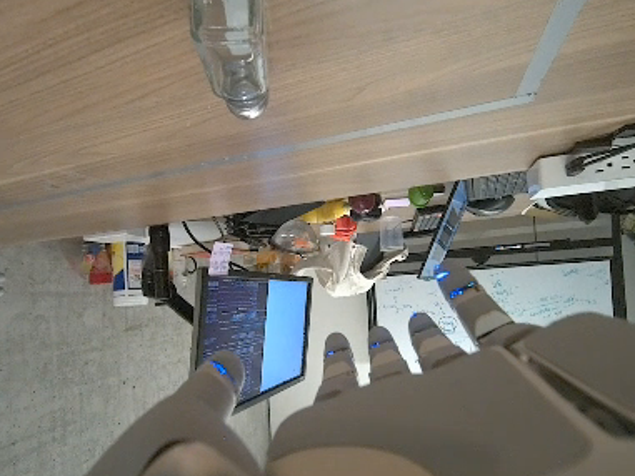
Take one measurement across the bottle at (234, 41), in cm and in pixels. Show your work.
Real size ≈ 3.8 cm
Endpoints: (195, 43), (265, 40)
Size in the image = √((265 - 195)² + (43 - 40)²) = 70 px
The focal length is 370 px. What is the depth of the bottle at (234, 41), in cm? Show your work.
Distance from the camera = focal length · real size / size in the image = 370 · 3.8 / 70 = 20.1 cm
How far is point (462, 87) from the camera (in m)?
0.34
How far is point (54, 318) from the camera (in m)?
1.20
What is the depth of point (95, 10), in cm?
22.3
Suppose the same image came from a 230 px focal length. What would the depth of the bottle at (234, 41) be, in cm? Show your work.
Distance from the camera = focal length · real size / size in the image = 230 · 3.8 / 70 = 12.5 cm
